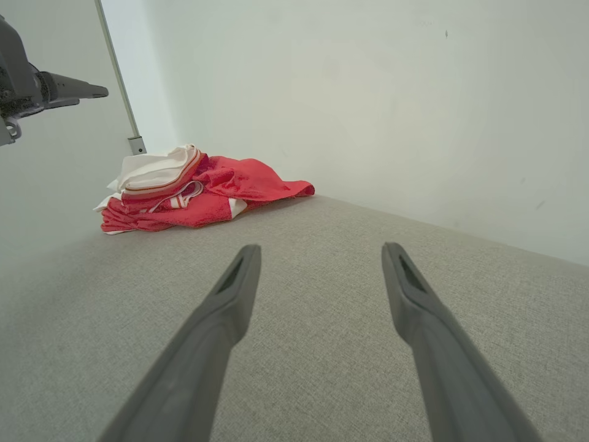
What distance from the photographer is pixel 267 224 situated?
414 millimetres

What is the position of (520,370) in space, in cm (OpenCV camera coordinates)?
(15.4, 10.3, 18.6)

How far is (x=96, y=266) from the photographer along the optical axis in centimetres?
38.7

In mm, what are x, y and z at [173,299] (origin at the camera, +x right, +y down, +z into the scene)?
(-115, 75, 301)

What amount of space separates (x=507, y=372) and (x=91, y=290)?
0.394 m

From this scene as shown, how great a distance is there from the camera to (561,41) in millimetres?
345

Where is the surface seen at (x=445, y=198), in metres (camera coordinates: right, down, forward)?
(0.280, -0.041, 0.530)

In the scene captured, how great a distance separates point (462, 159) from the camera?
486 millimetres

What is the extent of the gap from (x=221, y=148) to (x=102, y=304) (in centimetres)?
73.7

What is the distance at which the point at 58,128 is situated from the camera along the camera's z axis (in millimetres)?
950

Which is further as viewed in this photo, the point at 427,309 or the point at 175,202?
the point at 175,202

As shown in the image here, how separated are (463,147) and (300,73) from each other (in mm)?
386

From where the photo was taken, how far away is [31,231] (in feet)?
3.205

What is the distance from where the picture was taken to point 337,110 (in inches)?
24.76

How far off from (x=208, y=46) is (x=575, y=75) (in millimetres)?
843

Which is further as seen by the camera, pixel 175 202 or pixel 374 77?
pixel 374 77

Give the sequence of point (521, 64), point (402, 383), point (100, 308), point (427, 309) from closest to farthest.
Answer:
1. point (427, 309)
2. point (402, 383)
3. point (100, 308)
4. point (521, 64)

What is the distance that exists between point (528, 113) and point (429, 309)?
481 millimetres

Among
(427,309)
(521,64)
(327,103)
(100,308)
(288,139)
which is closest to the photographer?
(427,309)

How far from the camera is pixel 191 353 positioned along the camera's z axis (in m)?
0.069

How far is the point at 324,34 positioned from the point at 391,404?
63.5cm

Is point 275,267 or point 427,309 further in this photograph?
point 275,267

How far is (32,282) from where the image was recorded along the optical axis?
1.269 ft
